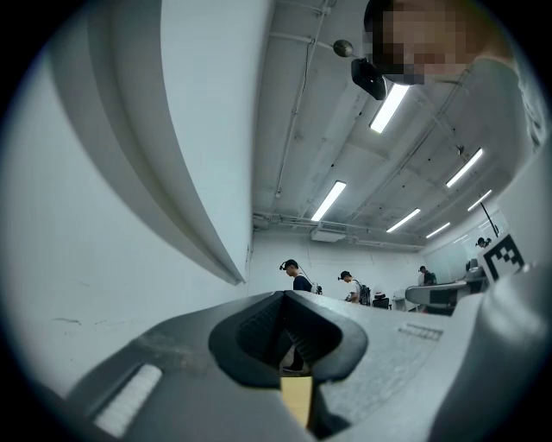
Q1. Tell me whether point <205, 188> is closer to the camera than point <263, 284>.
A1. yes

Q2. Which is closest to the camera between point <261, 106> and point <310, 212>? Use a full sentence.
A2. When point <261, 106> and point <310, 212> are compared by distance to the camera, the closer is point <261, 106>.

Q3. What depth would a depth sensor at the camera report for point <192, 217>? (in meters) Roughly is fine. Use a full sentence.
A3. The camera is separated from point <192, 217> by 0.6 meters.

